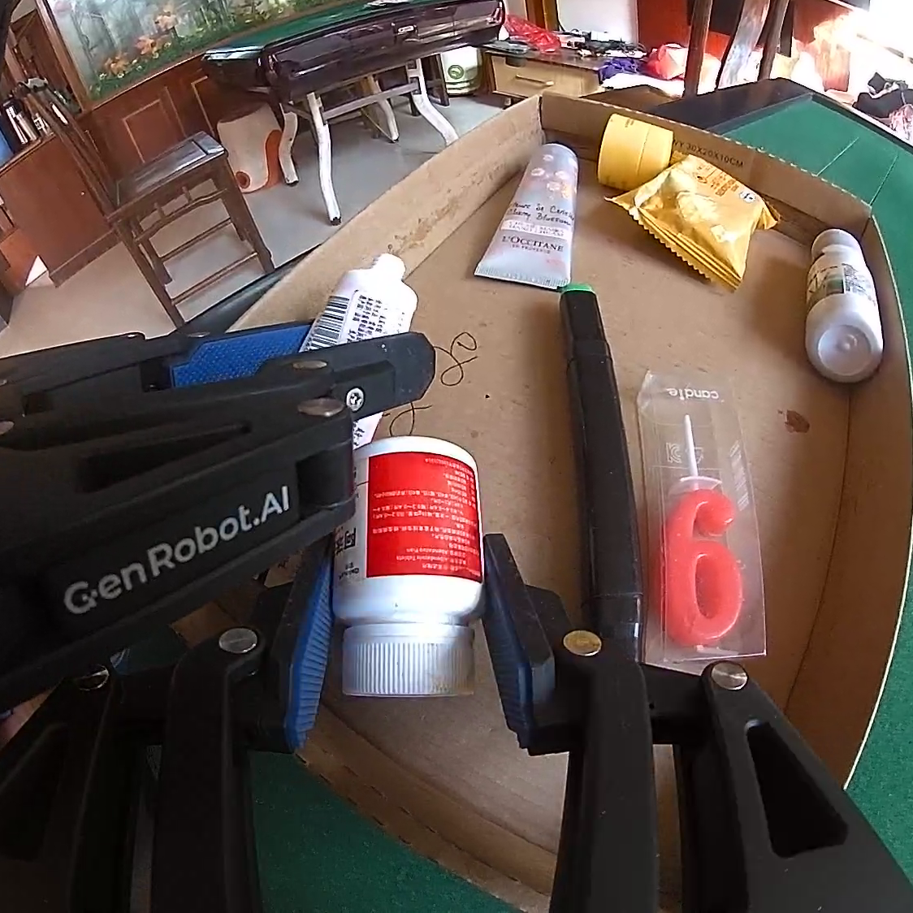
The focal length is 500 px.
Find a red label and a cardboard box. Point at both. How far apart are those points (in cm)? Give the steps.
Red label: pixel (421, 500), depth ≈ 10.3 cm
Cardboard box: pixel (440, 772), depth ≈ 10.0 cm
Offset across the image ≈ 6.9 cm
Depth offset = 10.3 - 10.0 = 0.3 cm
Total distance = √(offset across the image² + depth offset²) = √(6.9² + 0.3²) = 6.9 cm
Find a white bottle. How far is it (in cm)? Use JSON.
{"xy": [372, 302], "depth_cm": 13.8}
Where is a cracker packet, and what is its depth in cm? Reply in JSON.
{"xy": [693, 207], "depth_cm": 16.8}
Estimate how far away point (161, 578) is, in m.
0.048
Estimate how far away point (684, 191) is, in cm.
17.1
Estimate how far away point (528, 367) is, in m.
0.163
